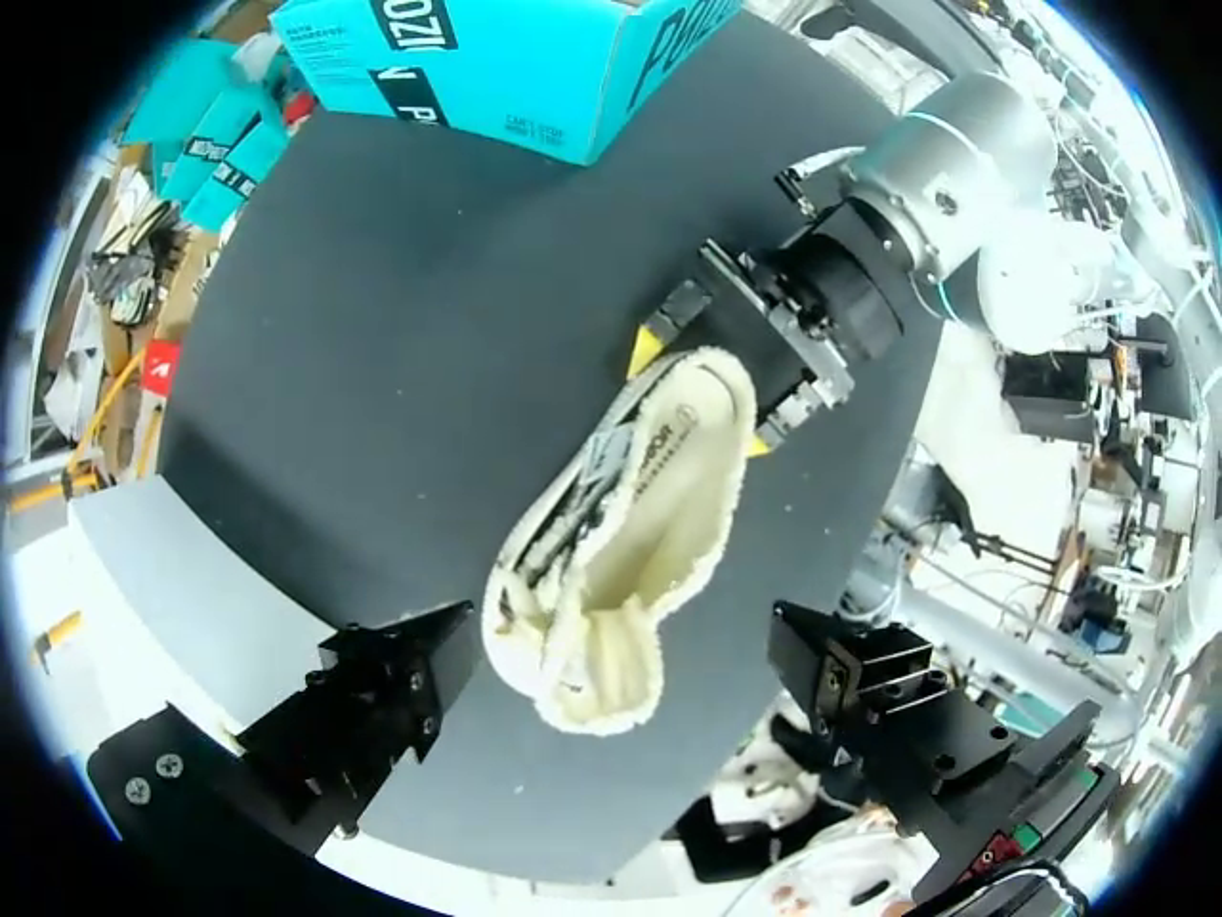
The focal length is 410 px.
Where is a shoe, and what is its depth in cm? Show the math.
Location: (680, 411)
Endpoints: (540, 496), (712, 571)
Size in the image = sqrt((712 - 540)**2 + (571 - 496)**2) = 188 px
Actual size ~ 10.8 cm
Distance from the camera = focal length * actual size / size in the image = 410 * 10.8 / 188 = 23.6 cm
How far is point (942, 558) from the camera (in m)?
0.965
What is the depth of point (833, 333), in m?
0.198
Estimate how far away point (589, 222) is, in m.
0.251
